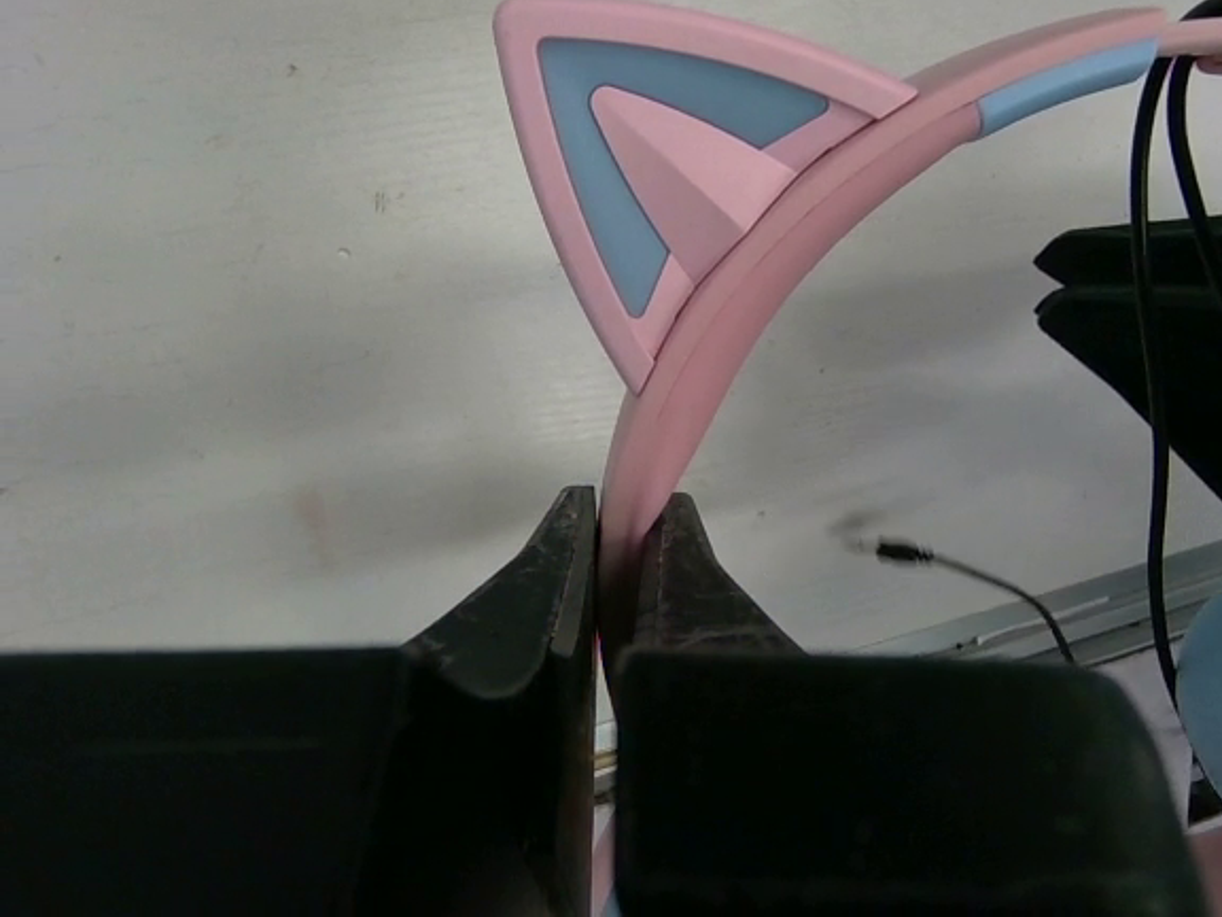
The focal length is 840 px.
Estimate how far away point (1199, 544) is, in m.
0.390
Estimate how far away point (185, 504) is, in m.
0.265
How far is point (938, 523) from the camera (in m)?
0.348
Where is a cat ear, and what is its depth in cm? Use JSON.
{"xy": [667, 122], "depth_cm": 10.2}
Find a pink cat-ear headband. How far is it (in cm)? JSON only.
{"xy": [705, 151], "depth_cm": 10.3}
